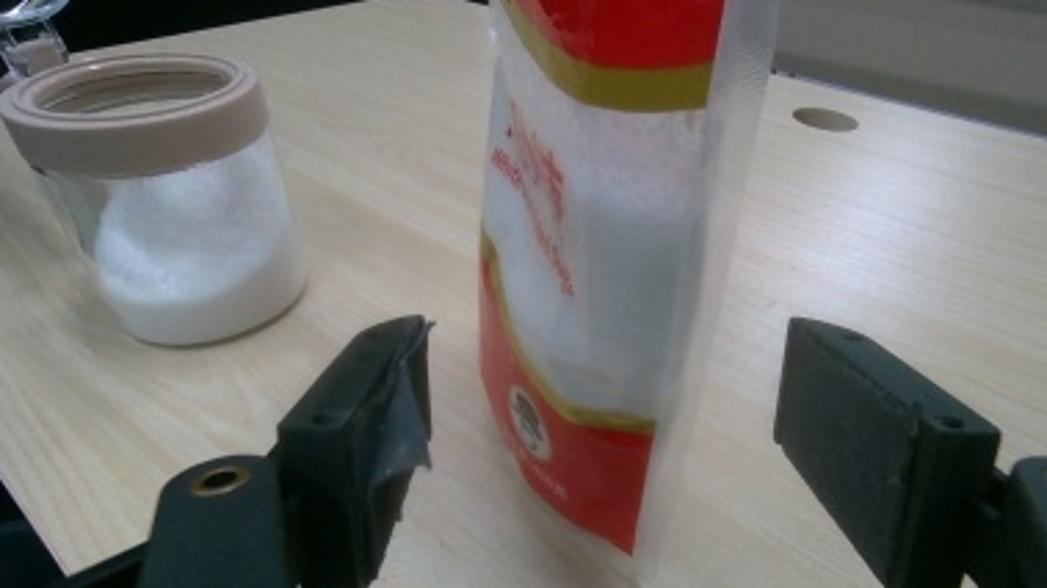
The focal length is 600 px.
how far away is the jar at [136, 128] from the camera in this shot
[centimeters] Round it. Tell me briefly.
The z-distance from the camera to the jar at [136, 128] is 19cm.
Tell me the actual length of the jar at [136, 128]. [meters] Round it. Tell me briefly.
The physical length of the jar at [136, 128] comes to roughly 0.11m.
